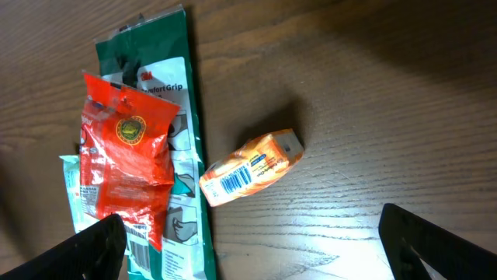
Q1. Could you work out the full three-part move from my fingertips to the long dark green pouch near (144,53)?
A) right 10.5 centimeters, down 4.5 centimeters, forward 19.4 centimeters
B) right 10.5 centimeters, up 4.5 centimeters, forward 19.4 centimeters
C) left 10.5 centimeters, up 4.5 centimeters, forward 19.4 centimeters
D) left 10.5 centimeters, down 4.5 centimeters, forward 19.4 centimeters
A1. C)

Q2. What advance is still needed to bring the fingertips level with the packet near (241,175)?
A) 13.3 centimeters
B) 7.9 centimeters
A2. B)

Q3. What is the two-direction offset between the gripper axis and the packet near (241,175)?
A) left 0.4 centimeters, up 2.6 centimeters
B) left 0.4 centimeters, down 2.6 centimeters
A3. B)

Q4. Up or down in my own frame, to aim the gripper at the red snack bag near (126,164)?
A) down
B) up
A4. A)

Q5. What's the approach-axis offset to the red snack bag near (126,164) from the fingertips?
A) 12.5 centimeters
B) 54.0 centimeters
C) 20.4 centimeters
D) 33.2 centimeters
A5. A)

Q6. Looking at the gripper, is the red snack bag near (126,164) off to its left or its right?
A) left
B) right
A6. A)

